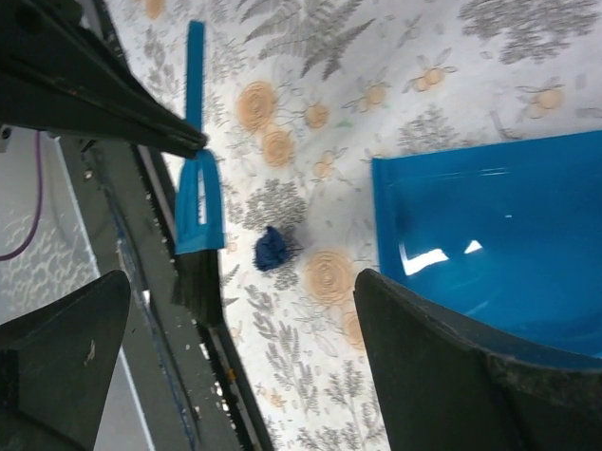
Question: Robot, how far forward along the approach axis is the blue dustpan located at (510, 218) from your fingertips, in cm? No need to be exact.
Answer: 6 cm

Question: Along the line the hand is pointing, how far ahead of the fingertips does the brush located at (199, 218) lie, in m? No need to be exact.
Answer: 0.03 m

